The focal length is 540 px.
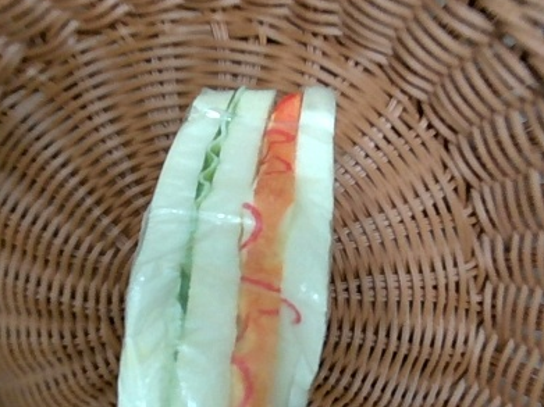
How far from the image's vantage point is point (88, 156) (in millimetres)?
210

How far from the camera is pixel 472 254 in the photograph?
21.2cm

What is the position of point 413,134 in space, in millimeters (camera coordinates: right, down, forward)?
(53, -26, 205)

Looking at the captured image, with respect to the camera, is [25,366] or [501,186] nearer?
[501,186]

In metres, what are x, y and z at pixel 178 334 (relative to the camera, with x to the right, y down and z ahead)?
(-0.021, 0.029, 0.118)

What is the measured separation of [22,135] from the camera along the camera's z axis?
8.23 inches

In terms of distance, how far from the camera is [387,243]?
211 millimetres

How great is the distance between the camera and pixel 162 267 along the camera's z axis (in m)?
0.13

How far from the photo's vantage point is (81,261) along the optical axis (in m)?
0.21

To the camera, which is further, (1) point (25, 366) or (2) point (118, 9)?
(1) point (25, 366)

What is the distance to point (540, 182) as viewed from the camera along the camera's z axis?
182mm

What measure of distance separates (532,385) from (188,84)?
16.8cm

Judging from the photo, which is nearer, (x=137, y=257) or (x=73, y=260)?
(x=137, y=257)

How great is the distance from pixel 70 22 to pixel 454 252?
167mm

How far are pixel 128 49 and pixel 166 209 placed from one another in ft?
0.31

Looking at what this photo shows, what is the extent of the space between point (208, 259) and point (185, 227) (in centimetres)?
1.1

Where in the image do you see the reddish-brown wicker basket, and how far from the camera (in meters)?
(504, 243), 0.203 meters

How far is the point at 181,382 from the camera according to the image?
0.11 metres
